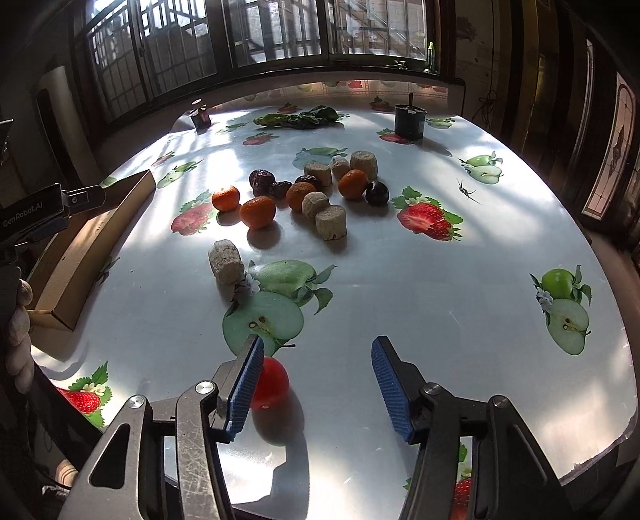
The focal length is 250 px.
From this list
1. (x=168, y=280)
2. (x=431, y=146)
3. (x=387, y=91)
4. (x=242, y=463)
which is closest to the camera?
(x=242, y=463)

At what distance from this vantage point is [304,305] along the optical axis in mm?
176

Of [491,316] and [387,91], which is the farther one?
[387,91]

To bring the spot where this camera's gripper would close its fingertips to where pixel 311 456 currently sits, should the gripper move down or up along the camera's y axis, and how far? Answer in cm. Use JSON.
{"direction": "down", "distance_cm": 6.3}

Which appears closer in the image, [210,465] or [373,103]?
[210,465]

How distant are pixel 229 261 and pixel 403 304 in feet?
0.435

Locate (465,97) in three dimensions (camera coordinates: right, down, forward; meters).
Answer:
(0.844, -1.010, 0.917)

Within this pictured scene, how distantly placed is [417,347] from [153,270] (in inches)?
9.82

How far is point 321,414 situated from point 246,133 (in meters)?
0.557

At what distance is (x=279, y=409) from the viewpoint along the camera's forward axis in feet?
0.423

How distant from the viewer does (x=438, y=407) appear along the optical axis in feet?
0.207

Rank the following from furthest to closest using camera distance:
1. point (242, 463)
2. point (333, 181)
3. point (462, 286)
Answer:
point (333, 181) → point (462, 286) → point (242, 463)

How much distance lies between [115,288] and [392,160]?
1.300 ft

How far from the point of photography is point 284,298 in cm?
18.1

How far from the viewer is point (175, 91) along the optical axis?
1113mm

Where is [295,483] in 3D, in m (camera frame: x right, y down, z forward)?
(-0.012, 0.113, 0.099)

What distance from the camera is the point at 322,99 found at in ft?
1.900

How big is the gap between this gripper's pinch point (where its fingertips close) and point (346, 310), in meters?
0.047

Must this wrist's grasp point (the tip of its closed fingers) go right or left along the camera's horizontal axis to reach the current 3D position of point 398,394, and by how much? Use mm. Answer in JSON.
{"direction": "right", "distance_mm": 28}

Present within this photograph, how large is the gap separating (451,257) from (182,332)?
0.761ft

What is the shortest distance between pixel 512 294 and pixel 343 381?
159mm

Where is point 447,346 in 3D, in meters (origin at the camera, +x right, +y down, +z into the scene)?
(0.088, 0.047, 0.143)

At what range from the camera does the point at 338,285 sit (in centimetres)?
18.5

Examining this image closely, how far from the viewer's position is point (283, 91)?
587 millimetres

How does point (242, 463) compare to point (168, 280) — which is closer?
point (242, 463)

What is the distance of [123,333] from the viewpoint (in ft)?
0.552

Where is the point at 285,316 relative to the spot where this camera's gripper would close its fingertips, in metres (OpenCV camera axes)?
(-0.023, -0.008, 0.042)
